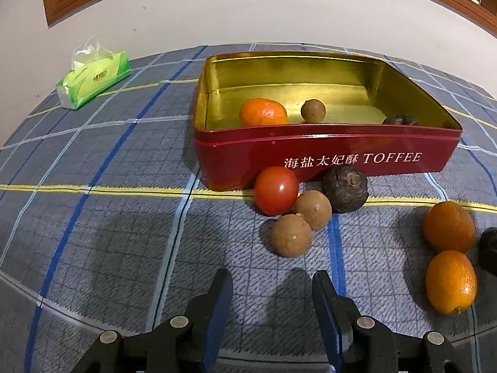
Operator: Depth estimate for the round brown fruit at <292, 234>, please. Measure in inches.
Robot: 5.2 in
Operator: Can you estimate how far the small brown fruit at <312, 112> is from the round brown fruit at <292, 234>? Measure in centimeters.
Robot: 14.1 cm
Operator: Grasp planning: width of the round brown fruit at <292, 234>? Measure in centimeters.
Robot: 2.2 cm
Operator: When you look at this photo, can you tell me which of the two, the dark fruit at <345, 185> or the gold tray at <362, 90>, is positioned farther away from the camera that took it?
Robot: the gold tray
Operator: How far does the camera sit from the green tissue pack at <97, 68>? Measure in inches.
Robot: 11.1 in
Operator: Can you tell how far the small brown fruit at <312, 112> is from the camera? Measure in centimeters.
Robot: 21.7 cm
